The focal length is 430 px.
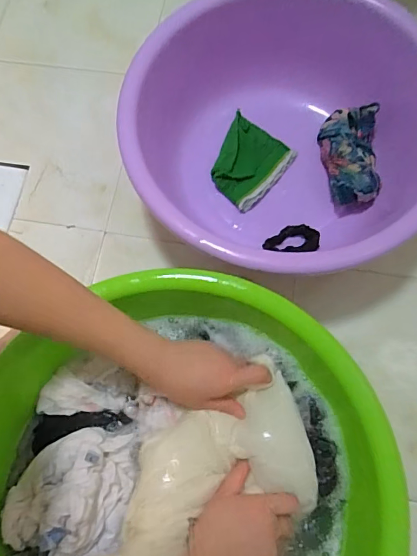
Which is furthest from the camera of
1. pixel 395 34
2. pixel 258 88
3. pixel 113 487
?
pixel 258 88

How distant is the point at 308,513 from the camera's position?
1.526 feet

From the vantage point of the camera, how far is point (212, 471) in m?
0.461

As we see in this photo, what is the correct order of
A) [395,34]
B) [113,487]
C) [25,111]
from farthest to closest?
[25,111], [395,34], [113,487]

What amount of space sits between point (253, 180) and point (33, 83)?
44.3 cm

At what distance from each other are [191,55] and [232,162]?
0.165m

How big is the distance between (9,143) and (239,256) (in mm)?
492

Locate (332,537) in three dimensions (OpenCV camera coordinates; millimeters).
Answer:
(131, 274, 453)

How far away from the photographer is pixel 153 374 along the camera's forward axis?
0.437 metres

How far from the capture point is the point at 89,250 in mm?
668

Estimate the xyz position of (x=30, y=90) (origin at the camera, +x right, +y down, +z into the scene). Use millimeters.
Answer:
(-318, -335, 765)

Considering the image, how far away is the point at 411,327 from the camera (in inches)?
24.20

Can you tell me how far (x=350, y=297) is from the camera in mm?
613

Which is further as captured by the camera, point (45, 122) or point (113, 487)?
point (45, 122)

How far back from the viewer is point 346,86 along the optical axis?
0.652m

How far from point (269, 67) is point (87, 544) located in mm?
676

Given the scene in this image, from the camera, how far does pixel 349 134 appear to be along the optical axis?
61.8cm

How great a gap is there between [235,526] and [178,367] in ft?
0.569

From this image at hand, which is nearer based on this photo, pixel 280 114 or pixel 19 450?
pixel 19 450

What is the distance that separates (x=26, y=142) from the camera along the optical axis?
736 millimetres

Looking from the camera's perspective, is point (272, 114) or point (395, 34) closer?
point (395, 34)

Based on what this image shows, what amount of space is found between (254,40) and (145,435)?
571 mm

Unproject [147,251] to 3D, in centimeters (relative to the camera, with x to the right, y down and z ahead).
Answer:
(-9.4, -4.1, 66.9)
